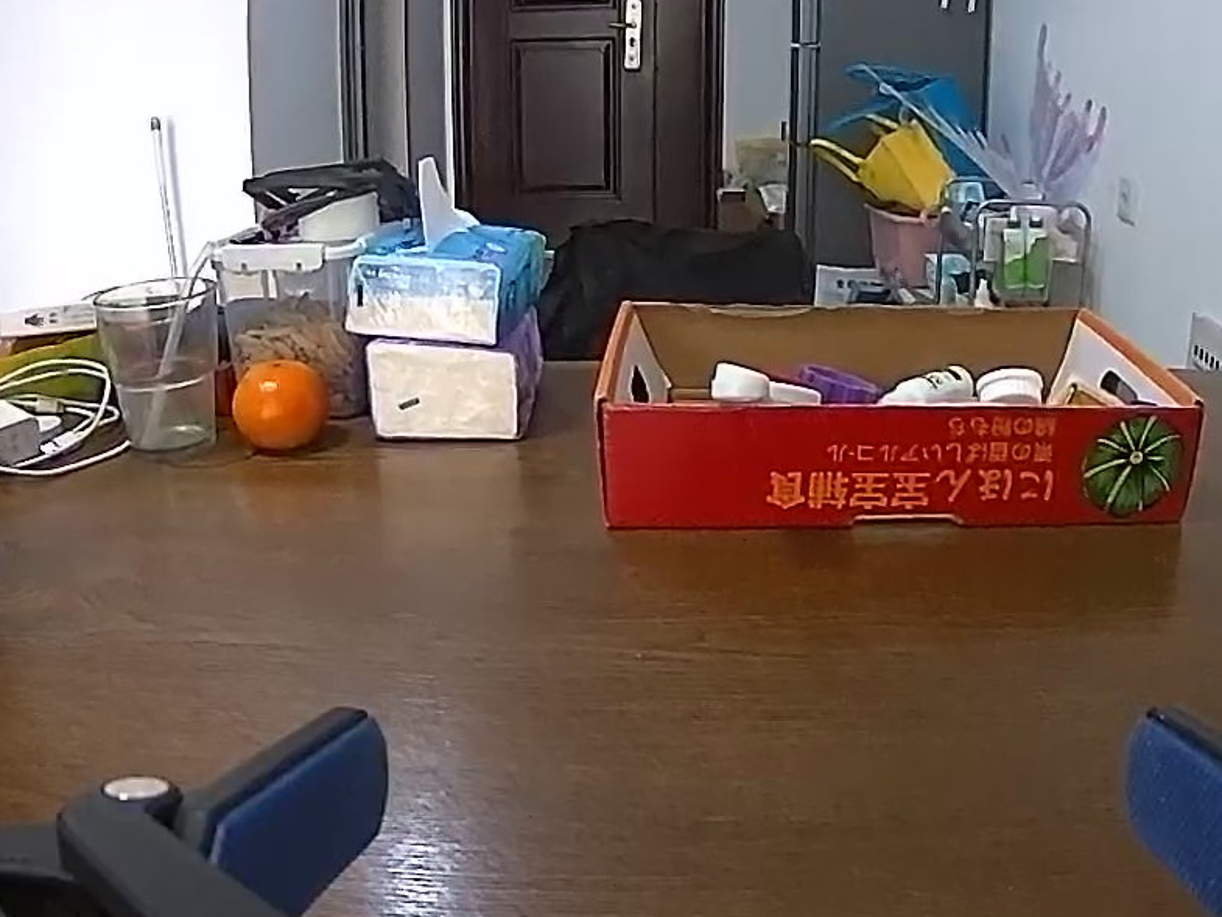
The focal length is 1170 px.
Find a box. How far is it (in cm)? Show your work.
Position in the image: (684, 464)
Edge pixels: (598, 416), (1202, 416)
Apparent size = 1202 - 598 = 604 px
True size ≈ 32.3 cm
Distance from the camera = focal length * true size / apparent size = 1170 * 32.3 / 604 = 62.6 cm
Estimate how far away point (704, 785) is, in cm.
40.7
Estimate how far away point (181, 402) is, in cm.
69.2
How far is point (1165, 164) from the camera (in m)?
1.928
